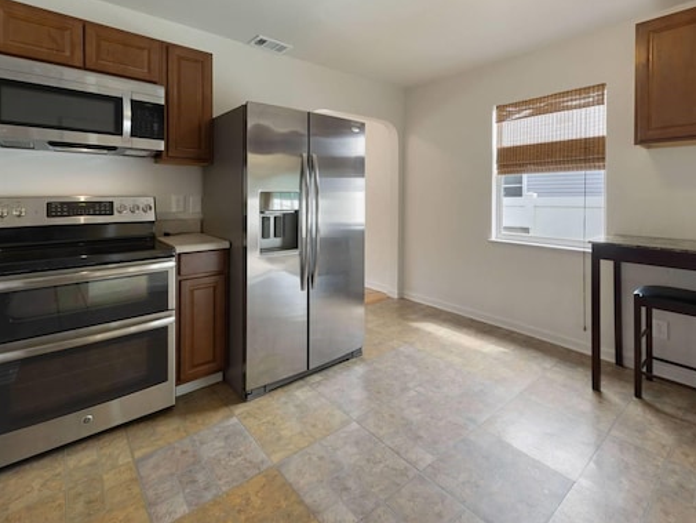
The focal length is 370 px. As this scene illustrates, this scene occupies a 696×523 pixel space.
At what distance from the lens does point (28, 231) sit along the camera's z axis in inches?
89.4

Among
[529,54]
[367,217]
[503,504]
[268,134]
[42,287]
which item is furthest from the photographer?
[367,217]

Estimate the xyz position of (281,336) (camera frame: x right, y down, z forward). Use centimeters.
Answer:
(-42, 48, 254)

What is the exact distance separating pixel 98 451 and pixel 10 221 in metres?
1.35

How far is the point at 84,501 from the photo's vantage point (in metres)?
1.71

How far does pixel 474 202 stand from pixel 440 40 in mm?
1513

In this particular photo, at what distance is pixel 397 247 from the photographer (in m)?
4.55

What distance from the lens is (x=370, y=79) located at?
392 cm

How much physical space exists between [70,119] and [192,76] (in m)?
0.79

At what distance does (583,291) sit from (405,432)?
194 cm

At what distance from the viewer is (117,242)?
2.48 metres

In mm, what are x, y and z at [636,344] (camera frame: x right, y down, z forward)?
(1771, 503, 2210)

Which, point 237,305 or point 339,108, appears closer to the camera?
point 237,305

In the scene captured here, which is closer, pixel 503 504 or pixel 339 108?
pixel 503 504

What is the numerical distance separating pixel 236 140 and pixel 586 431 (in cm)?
262

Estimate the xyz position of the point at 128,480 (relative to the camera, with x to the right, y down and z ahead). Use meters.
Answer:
(-0.97, 0.97, 1.82)

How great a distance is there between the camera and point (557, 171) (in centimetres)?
303

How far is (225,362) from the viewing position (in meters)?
2.65

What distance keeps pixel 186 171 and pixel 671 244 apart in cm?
328

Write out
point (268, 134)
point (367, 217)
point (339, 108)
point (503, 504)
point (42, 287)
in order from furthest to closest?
1. point (367, 217)
2. point (339, 108)
3. point (268, 134)
4. point (42, 287)
5. point (503, 504)

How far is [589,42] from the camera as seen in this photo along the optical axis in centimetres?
267

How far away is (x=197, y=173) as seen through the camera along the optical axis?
2.90 m

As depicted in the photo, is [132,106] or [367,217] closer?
[132,106]
